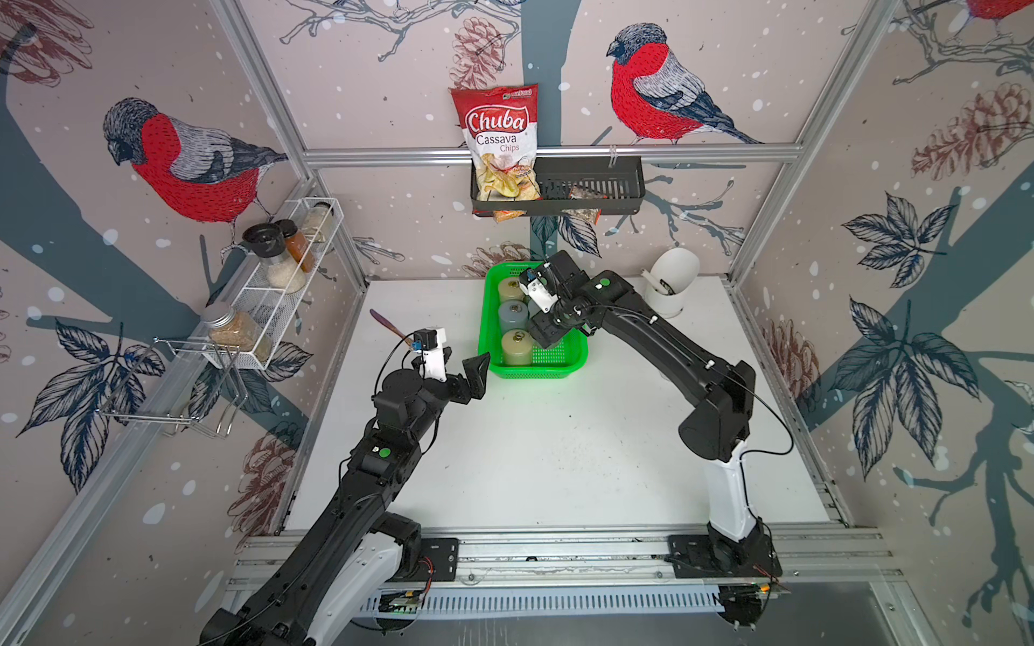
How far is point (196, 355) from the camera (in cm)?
62.3
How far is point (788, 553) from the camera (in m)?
0.758
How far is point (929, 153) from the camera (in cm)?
65.9
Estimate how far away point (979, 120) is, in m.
0.587
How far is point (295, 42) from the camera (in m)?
0.783
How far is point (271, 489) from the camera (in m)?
0.845
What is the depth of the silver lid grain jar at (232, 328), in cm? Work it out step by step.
Physical span ≈ 6.4 cm
Edge pixels: (227, 348), (237, 309)
Apparent span = sqrt((237 - 227)^2 + (348 - 309)^2) = 40 px
Focal length ≈ 390 px
Depth = focal length * physical span / apparent span = 390 * 6.4 / 40 = 62.4 cm
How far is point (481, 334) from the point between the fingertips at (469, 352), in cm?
21.9
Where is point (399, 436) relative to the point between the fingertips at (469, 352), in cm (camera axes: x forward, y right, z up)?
-18.1, -7.7, -10.4
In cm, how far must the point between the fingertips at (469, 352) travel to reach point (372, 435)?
23.3
